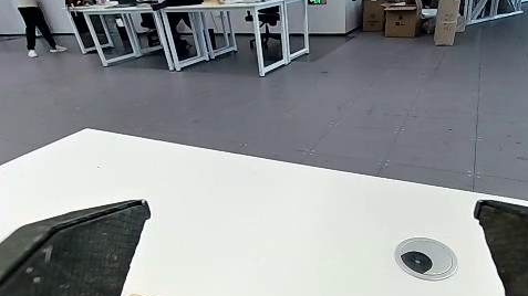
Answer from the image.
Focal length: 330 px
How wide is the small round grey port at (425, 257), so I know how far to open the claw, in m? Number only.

0.057

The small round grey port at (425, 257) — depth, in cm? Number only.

33.2

